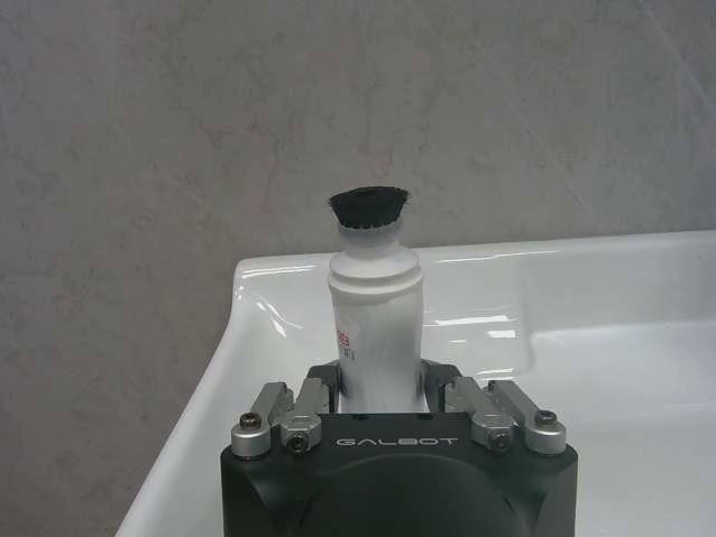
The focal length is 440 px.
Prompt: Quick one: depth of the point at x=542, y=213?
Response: roughly 342mm

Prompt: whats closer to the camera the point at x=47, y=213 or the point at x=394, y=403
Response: the point at x=394, y=403

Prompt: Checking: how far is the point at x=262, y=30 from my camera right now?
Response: roughly 293mm

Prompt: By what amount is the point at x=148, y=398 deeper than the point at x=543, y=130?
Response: roughly 80mm

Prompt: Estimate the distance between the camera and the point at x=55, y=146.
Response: roughly 318mm

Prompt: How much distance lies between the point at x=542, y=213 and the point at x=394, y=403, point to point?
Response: roughly 220mm

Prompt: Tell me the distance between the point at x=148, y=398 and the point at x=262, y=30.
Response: roughly 322mm

